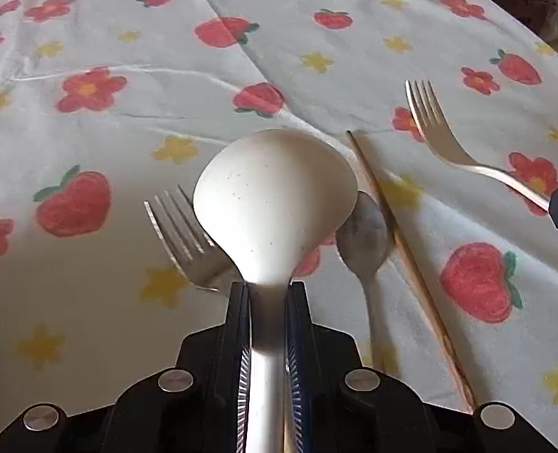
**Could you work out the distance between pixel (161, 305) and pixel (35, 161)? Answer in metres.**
0.139 metres.

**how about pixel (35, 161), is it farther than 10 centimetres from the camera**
Yep.

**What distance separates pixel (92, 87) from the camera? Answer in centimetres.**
29.7 centimetres.

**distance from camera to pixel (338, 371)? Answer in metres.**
0.085 metres.

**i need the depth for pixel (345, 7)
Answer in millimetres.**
377 millimetres.

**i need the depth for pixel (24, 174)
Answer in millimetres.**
250 millimetres.

